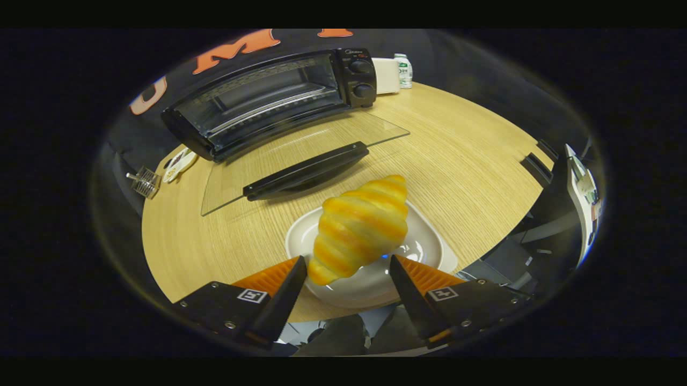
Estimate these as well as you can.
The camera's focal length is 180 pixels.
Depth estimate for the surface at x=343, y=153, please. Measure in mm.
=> 198 mm from the camera.
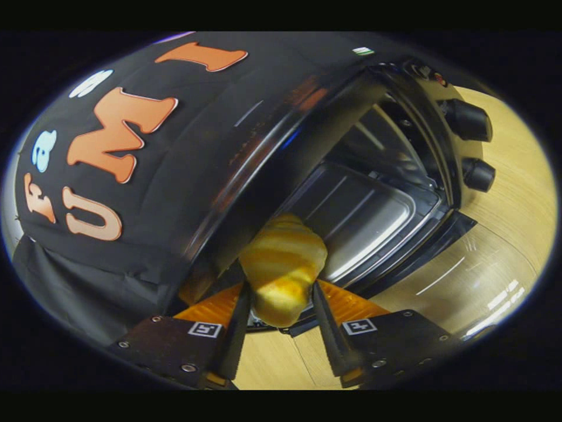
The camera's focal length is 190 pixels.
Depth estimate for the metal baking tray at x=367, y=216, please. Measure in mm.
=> 194 mm from the camera.
